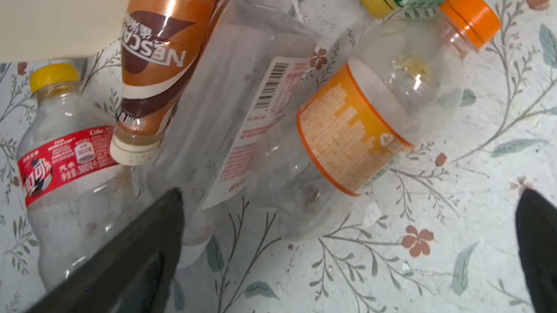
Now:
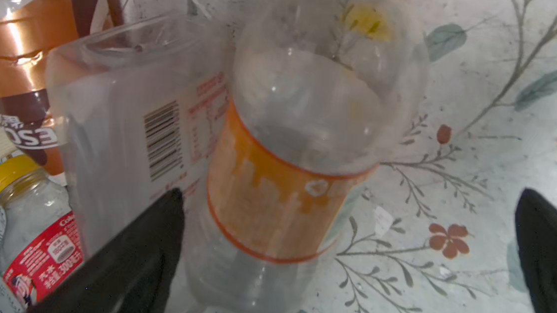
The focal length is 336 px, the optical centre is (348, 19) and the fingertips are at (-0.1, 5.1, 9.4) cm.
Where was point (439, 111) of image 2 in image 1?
[443, 143]
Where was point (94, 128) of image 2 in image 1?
[243, 56]
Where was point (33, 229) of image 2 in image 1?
[58, 129]
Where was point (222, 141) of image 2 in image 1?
[329, 95]
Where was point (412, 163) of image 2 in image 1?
[411, 175]
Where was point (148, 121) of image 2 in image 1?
[275, 67]
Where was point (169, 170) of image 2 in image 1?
[262, 108]
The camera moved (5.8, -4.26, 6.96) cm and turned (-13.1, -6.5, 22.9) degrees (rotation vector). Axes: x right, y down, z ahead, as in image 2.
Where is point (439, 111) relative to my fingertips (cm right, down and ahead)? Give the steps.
Same point in image 1: (443, 143)
Lens distortion: small
With the camera's turn undone = (443, 143) rotated by (13.1, 6.5, -22.9) degrees = (506, 13)
Parallax in y = 13 - 111 = -98 px
Pixels from centre = 13 - 19 = -6 px
Depth = (focal length × move down - pixels from centre × move ahead) / parallax = (336 × (-4.26) - (-6) × 6.96) / (-98) = (-1431.36 - (-41.76)) / (-98) = -1389.6 / (-98) = 14.2 cm
Right of the camera ≈ 3.9 cm
Down from the camera ≈ 3.6 cm
Offset = (right, down, depth) - fingertips = (3.9, 3.6, 14.2) - (-0.1, 5.1, 9.4) = (4.0, -1.5, 4.8) cm
Is that point where the fingertips would close? no
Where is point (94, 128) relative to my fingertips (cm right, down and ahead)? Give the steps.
Same point in image 1: (243, 56)
Lens distortion: small
With the camera's turn undone = (243, 56) rotated by (13.1, 6.5, -22.9) degrees = (290, 10)
Parallax in x = 290 - 94 = 196 px
Pixels from centre = 290 - 348 = -58 px
Depth = (focal length × move right - pixels from centre × move ahead) / parallax = (336 × 5.8 - (-58) × 6.96) / 196 = (1948.8 - (-403.68)) / 196 = 2352.48 / 196 = 12.0 cm
Right of the camera ≈ -9.1 cm
Down from the camera ≈ 3.6 cm
Offset = (right, down, depth) - fingertips = (-9.1, 3.6, 12.0) - (-0.1, 5.1, 9.4) = (-9.0, -1.5, 2.6) cm
Is that point where the fingertips would close? no
